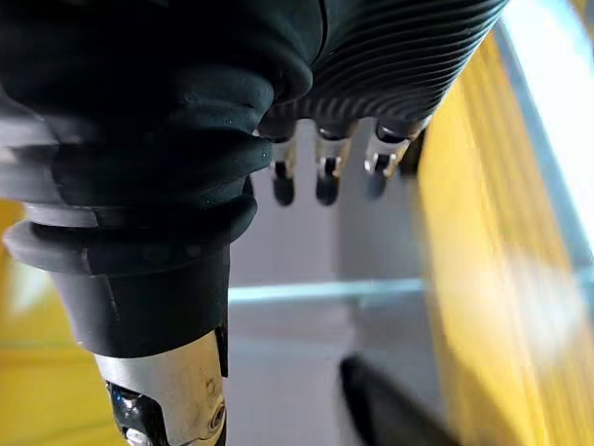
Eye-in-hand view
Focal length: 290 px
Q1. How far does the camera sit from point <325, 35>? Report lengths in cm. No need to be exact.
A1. About 6 centimetres.

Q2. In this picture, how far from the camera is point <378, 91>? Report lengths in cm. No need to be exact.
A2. I'd estimate 9 centimetres.

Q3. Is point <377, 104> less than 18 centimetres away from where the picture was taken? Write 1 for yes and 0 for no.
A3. 1

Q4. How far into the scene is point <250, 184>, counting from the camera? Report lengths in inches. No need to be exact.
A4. The depth is 4 inches.

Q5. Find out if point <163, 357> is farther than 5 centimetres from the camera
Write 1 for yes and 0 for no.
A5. 1

